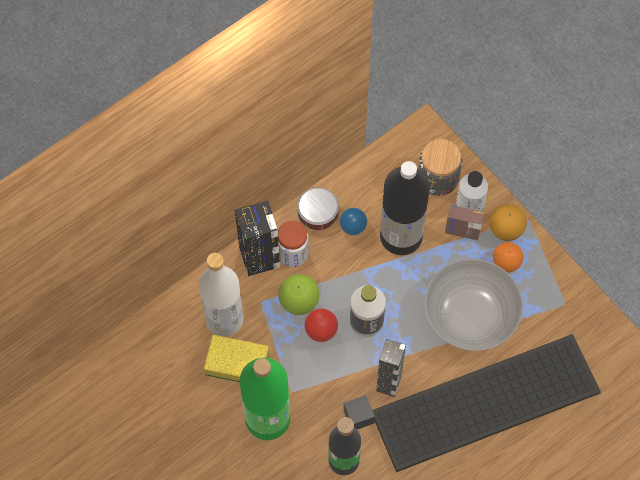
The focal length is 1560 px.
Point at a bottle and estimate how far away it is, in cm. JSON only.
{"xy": [367, 311], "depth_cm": 300.5}
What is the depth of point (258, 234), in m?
2.998
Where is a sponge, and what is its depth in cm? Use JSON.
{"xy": [231, 357], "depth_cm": 305.6}
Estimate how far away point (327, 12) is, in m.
3.164
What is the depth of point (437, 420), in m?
3.025
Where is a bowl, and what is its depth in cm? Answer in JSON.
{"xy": [473, 304], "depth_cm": 313.6}
